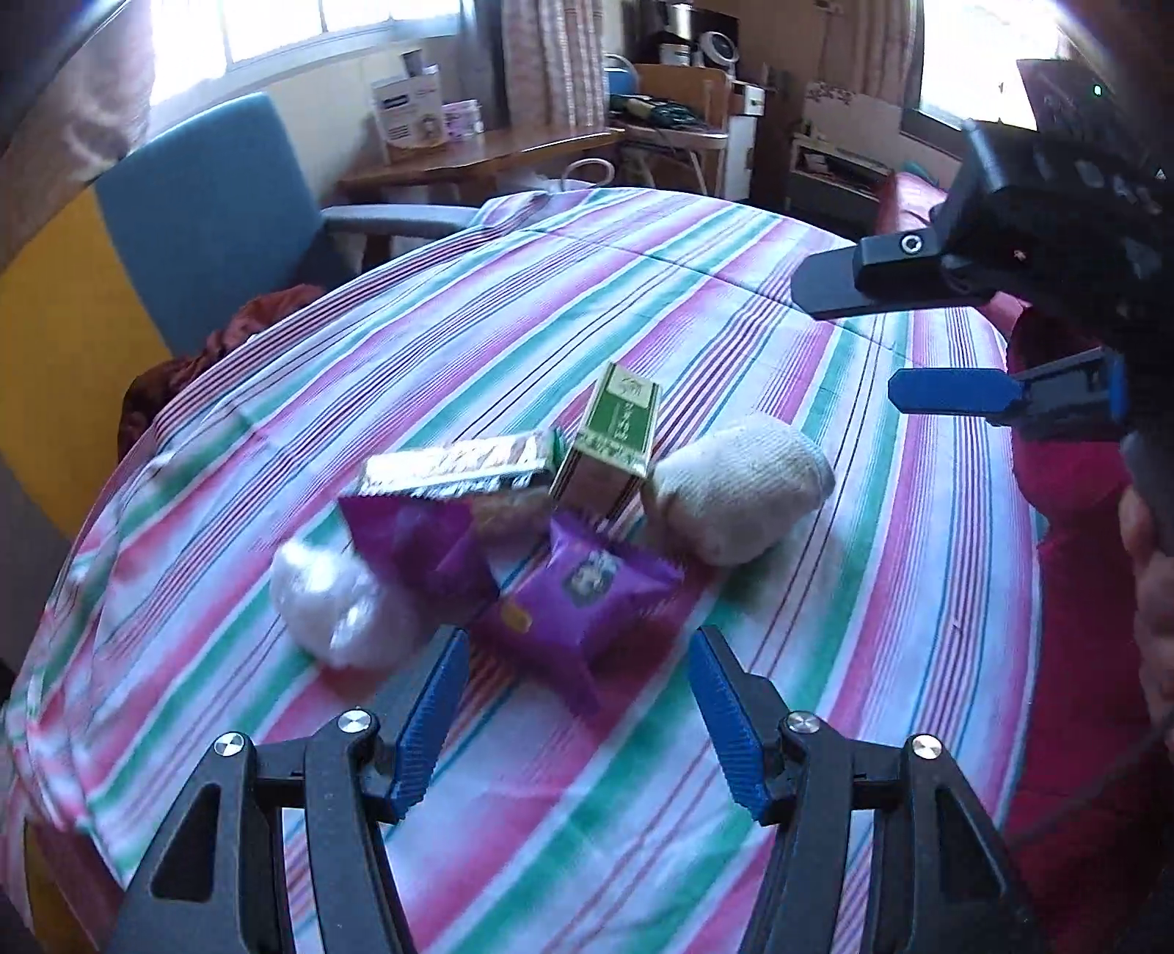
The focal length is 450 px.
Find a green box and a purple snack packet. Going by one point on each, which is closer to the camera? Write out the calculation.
Green box: at (613, 441), depth ≈ 17.5 cm
Purple snack packet: at (580, 602), depth ≈ 14.9 cm
Depths: 14.9 < 17.5
Closer to the camera: purple snack packet
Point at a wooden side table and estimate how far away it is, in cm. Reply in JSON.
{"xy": [478, 147], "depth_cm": 73.5}
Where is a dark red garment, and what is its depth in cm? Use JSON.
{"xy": [250, 323], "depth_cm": 37.1}
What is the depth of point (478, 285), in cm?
34.1
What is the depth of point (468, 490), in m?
0.19
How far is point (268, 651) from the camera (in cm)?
16.9
